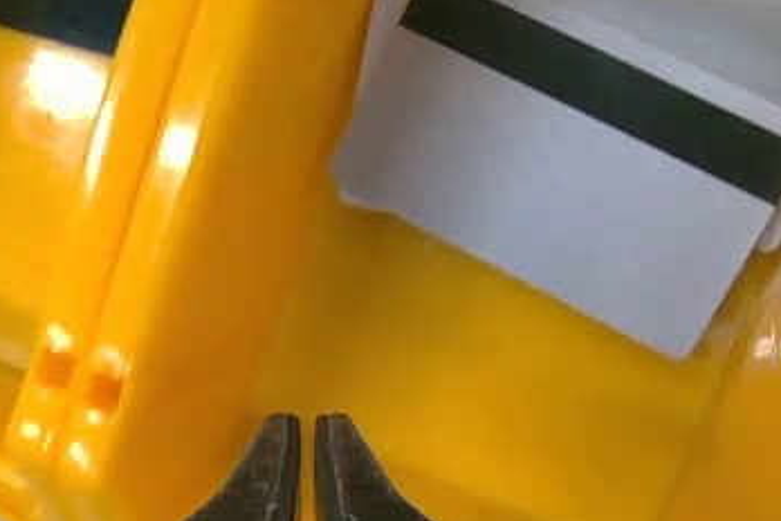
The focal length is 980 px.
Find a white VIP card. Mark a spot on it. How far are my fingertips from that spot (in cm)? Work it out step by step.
Where the fingertips would meet: at (306, 432), depth ≈ 15.0 cm
White VIP card: at (546, 142), depth ≈ 20.4 cm
Forward = object depth − fingertip depth = 20.4 − 15.0 = 5.4 cm
Right of the fingertips ≈ 5.0 cm
Down from the fingertips ≈ -5.5 cm
Total distance = √(forward² + right² + down²) = √(5.4² + 5.0² + (-5.5)²) = 9.2 cm
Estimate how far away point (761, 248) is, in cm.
19.8
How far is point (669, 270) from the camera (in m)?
0.200
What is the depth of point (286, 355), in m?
0.234
